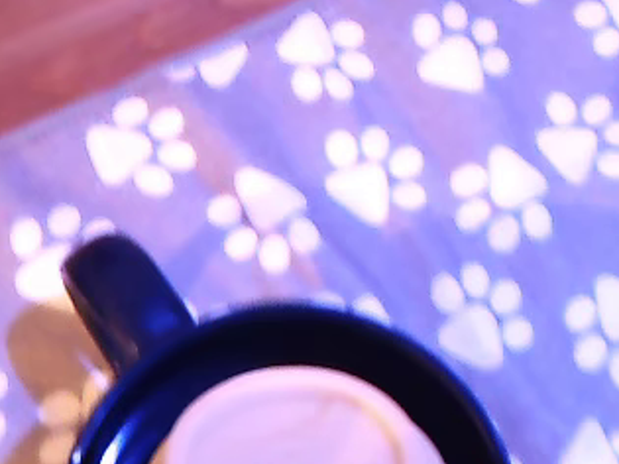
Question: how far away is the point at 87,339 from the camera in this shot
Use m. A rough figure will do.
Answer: It's about 0.25 meters away.

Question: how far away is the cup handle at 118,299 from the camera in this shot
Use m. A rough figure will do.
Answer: It's about 0.17 meters away.

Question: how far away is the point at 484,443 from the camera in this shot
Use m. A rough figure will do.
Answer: It's about 0.16 meters away.

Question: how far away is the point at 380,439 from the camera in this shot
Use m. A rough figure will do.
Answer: It's about 0.10 meters away.

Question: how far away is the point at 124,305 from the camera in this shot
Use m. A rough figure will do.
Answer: It's about 0.17 meters away.

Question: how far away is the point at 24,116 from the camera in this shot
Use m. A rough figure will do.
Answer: It's about 0.28 meters away.

